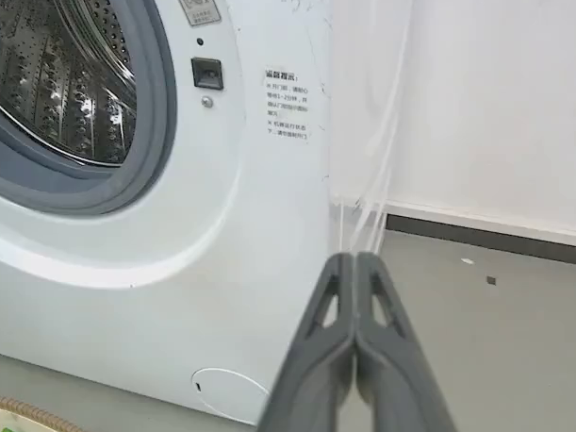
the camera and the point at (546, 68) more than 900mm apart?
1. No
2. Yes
1. No
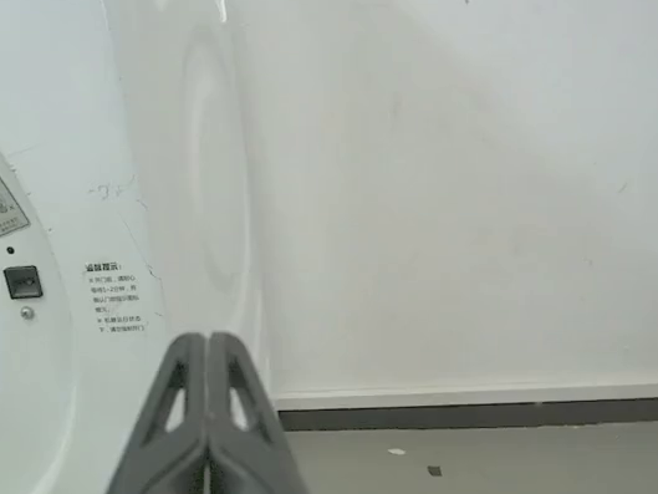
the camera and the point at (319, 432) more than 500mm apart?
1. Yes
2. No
1. Yes
